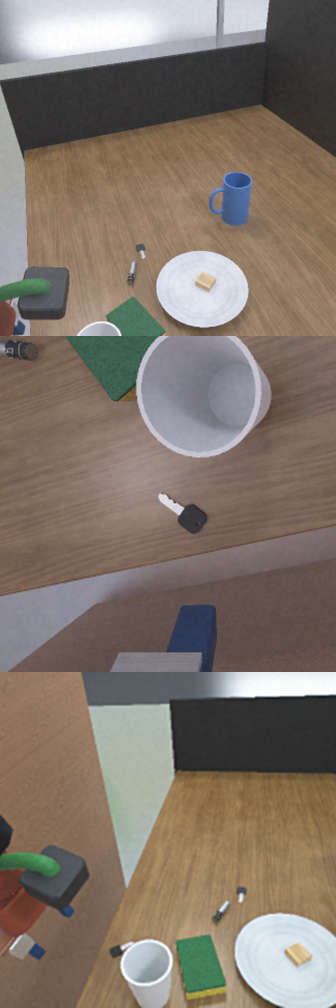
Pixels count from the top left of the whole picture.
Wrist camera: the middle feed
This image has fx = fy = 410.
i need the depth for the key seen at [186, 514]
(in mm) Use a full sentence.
From where the picture was taken, the key seen at [186, 514] is about 347 mm away.
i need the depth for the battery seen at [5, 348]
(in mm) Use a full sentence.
From where the picture was taken, the battery seen at [5, 348] is about 368 mm away.
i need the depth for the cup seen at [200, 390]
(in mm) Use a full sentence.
From where the picture was taken, the cup seen at [200, 390] is about 304 mm away.
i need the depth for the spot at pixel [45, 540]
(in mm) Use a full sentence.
From where the picture was taken, the spot at pixel [45, 540] is about 417 mm away.
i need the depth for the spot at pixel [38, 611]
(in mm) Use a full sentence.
From where the picture was taken, the spot at pixel [38, 611] is about 1528 mm away.
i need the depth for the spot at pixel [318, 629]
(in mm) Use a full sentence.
From where the picture was taken, the spot at pixel [318, 629] is about 741 mm away.
